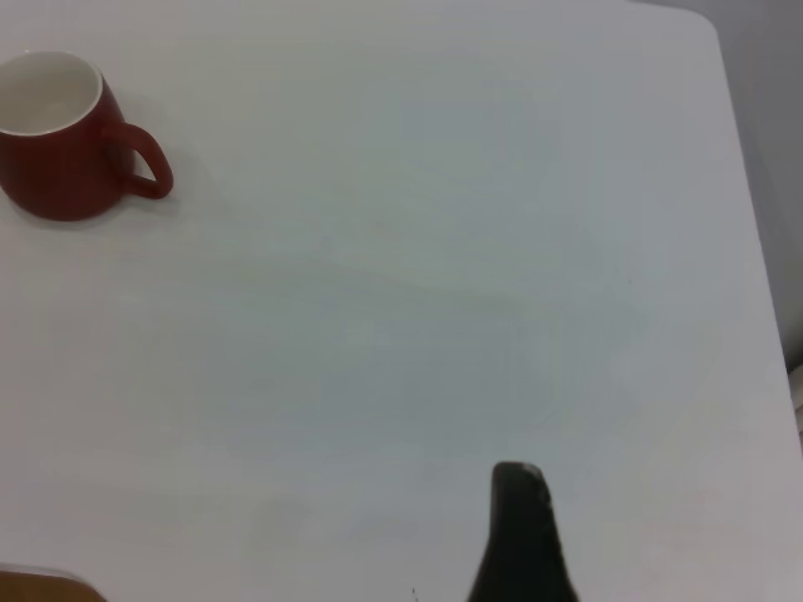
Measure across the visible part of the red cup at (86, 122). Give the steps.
True size ≈ 10.6 cm
Endpoints: (86, 62), (86, 217)
Size in the image = 217 − 62 = 155 px
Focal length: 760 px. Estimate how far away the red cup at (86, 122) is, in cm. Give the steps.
Depth = focal length × true size / size in the image = 760 × 10.6 / 155 = 52.0 cm
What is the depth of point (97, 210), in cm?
55.0
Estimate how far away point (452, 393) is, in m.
0.510
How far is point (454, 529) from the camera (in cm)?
46.4
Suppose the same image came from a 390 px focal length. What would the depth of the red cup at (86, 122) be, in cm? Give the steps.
Depth = focal length × true size / size in the image = 390 × 10.6 / 155 = 26.7 cm
